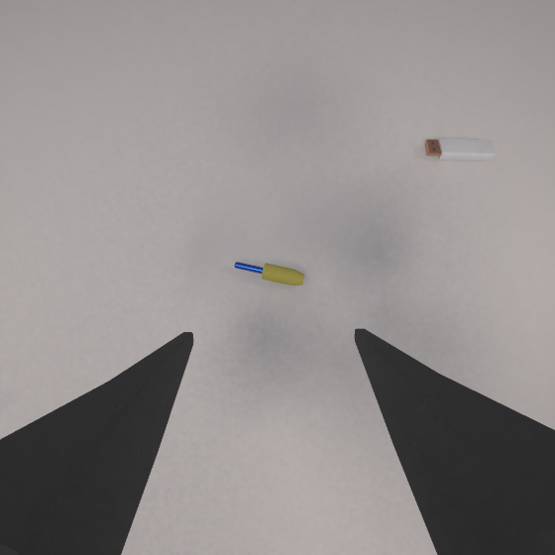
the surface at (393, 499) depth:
7.1 in
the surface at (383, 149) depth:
11.2 in
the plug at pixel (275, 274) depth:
8.8 in
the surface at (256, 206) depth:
10.2 in
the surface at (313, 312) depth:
8.8 in
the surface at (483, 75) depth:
12.9 in
